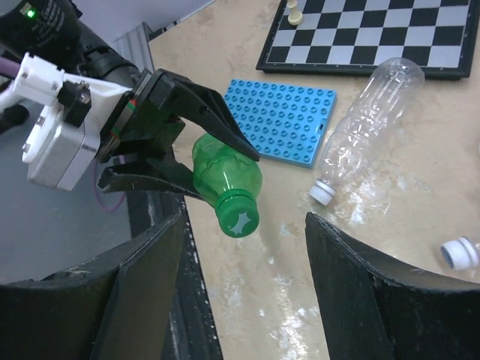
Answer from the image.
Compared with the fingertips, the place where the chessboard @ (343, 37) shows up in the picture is higher.
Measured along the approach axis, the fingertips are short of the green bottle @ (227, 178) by 7.3 centimetres.
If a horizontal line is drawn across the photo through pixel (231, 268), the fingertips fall above it.
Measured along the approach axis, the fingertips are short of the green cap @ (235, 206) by 3.8 centimetres.
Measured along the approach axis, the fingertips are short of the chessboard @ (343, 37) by 40.5 centimetres.
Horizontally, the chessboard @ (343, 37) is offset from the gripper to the right.
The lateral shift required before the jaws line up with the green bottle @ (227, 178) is 1.3 centimetres to the left.
